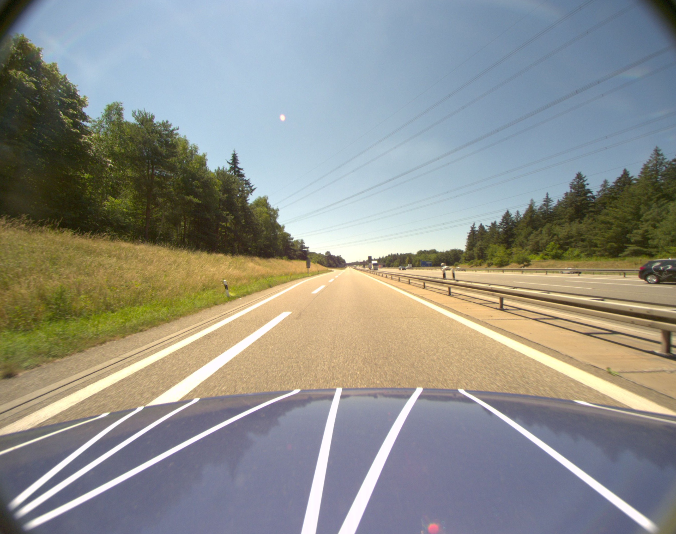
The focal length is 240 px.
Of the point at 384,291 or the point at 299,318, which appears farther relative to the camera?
the point at 384,291

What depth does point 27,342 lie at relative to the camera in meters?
4.85

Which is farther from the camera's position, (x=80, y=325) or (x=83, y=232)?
(x=83, y=232)

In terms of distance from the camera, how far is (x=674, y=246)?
51.4 meters

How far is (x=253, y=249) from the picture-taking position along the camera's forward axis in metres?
49.7

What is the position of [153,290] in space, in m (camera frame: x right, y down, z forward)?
(-7.74, 0.87, 9.87)

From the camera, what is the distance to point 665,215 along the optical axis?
53834 millimetres

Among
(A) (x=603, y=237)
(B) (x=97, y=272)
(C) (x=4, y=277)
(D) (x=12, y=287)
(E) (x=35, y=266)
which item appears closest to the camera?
(D) (x=12, y=287)

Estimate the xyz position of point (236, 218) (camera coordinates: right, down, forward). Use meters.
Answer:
(-15.90, -8.00, 36.83)

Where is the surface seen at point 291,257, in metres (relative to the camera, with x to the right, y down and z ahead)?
(-14.78, -3.79, 73.04)

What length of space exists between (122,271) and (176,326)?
5.67 metres

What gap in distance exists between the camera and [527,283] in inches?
712

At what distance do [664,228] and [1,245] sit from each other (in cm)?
9381

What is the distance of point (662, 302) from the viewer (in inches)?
347

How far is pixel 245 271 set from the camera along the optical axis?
2340 centimetres

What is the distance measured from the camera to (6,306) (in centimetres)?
539

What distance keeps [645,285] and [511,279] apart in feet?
27.0

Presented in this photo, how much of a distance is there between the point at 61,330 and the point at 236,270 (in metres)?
16.6

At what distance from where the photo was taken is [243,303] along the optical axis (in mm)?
11472

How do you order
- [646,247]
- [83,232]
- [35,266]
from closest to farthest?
[35,266]
[83,232]
[646,247]

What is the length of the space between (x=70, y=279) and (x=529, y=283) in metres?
24.2

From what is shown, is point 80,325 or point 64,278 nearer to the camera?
point 80,325

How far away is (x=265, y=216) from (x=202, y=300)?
4293 cm
